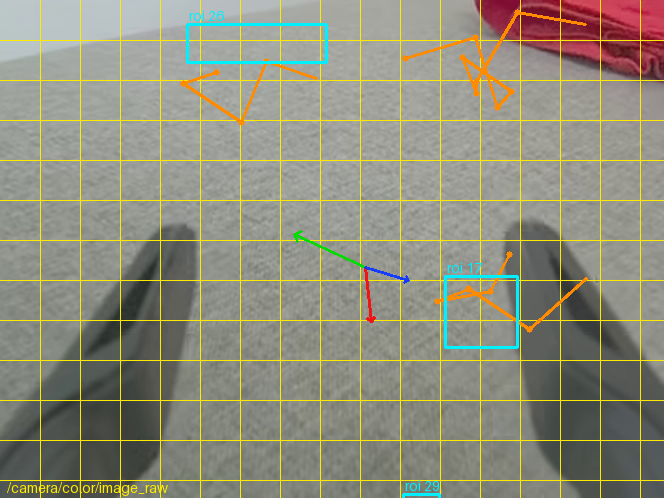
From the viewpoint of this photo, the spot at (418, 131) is 24.3 cm away.
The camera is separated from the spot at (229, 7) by 57.9 cm.
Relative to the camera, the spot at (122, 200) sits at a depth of 18.9 cm.
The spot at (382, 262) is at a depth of 17.7 cm.
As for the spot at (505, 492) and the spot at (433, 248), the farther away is the spot at (433, 248).
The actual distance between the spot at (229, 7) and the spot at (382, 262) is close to 45.1 cm.
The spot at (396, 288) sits 16.9 cm from the camera.
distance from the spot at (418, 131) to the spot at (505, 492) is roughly 13.9 cm
